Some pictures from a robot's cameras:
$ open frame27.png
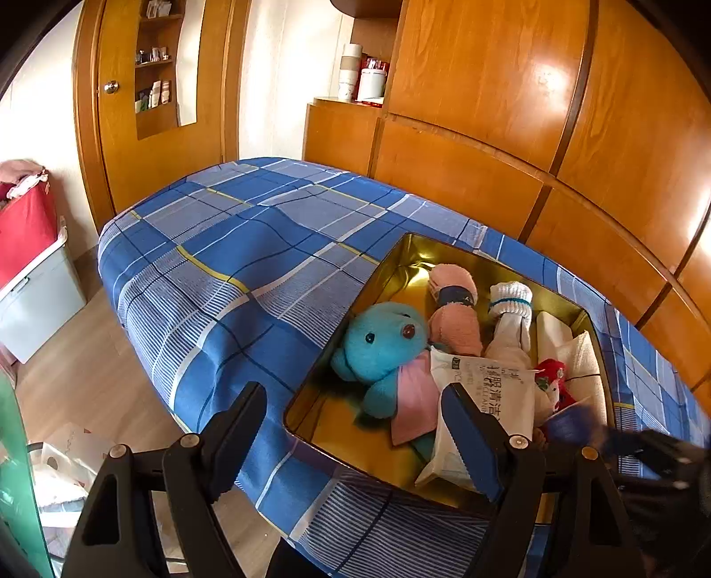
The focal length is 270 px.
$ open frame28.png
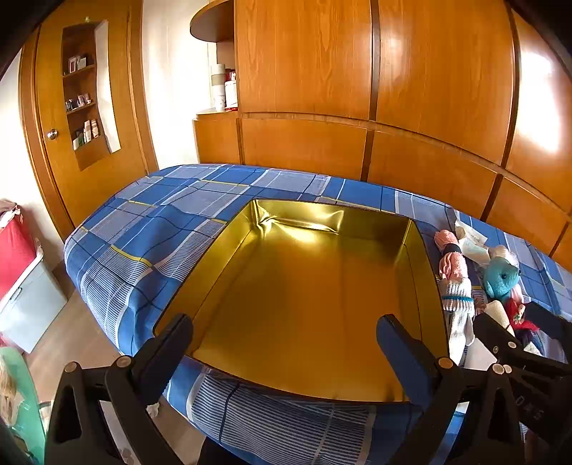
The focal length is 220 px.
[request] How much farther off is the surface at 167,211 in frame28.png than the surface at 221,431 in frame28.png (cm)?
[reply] 27.2 centimetres
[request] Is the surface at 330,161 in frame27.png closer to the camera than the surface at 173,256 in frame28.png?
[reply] no
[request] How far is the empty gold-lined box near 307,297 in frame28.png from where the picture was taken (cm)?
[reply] 26.6 centimetres
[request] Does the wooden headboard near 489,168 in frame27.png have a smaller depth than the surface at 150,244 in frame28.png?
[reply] no
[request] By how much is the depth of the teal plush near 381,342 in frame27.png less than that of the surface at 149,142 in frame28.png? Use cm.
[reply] 123.8 centimetres
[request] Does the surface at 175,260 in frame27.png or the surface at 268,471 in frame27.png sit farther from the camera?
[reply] the surface at 175,260 in frame27.png
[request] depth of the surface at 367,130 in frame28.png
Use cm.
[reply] 45.9 centimetres
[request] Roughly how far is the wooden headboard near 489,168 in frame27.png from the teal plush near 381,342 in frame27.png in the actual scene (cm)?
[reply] 47.6 centimetres
